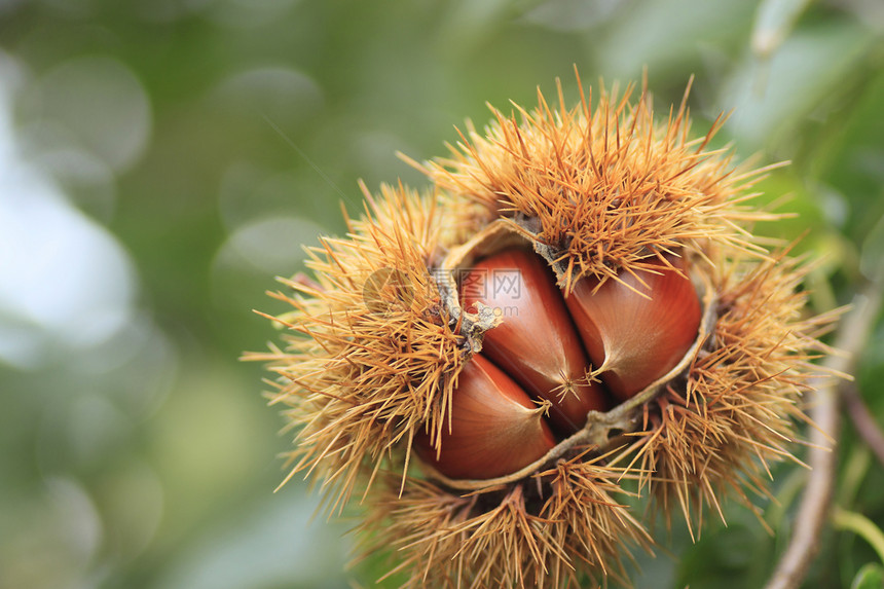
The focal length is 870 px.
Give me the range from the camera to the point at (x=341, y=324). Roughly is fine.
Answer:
13 centimetres
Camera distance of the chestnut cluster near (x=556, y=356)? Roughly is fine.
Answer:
13 centimetres
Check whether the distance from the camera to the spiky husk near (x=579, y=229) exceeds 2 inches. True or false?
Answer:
True
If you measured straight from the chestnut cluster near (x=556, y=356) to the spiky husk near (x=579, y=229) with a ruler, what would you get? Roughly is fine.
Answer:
2 centimetres
